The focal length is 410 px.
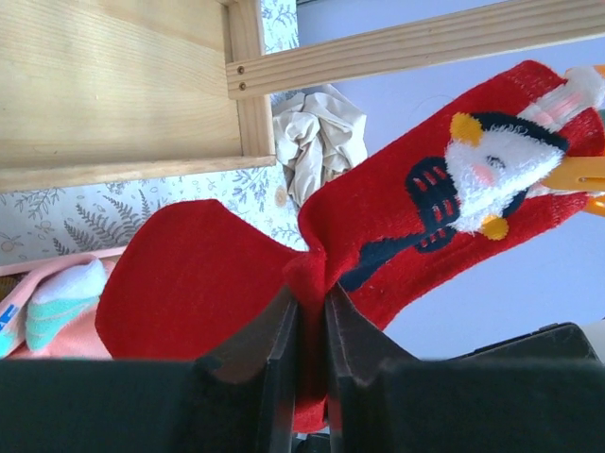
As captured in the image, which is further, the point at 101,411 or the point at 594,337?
the point at 594,337

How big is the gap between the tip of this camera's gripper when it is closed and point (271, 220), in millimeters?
529

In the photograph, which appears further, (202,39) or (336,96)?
(336,96)

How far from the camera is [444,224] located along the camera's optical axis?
15.1cm

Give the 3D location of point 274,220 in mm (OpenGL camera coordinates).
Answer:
(-46, 10, -683)

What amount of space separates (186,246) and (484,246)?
123 millimetres

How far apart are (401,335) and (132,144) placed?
25.83 inches

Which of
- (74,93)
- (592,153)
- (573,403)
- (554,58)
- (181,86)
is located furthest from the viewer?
(554,58)

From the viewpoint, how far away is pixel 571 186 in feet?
0.541

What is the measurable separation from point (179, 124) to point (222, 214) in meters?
0.352

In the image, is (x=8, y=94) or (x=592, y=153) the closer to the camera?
(x=592, y=153)

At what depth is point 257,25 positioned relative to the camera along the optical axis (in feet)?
1.807

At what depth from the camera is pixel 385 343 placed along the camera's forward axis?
0.275 ft

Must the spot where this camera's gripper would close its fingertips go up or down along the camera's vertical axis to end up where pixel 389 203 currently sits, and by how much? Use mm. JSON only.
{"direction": "up", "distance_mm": 29}

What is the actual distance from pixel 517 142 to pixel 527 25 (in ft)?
1.030

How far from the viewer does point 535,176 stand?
16.2cm

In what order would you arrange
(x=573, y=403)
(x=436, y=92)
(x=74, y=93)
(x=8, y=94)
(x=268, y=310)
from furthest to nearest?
1. (x=436, y=92)
2. (x=74, y=93)
3. (x=8, y=94)
4. (x=268, y=310)
5. (x=573, y=403)

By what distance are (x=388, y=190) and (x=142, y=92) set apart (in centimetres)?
37.4

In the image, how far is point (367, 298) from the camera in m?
0.157

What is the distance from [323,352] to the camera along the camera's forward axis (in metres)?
0.114

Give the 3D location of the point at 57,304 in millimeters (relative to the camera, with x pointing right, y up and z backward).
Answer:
(-158, -50, -265)

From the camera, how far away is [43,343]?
0.275 m

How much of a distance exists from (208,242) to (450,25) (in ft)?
1.272

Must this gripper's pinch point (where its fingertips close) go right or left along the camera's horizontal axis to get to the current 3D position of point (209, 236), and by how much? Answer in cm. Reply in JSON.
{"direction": "left", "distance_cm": 4.2}

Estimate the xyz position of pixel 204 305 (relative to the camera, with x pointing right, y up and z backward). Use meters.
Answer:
(-0.038, -0.030, -0.158)

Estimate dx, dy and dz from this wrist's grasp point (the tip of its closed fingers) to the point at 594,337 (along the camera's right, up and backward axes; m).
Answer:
(0.135, -0.033, -0.037)

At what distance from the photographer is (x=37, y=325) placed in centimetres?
26.5
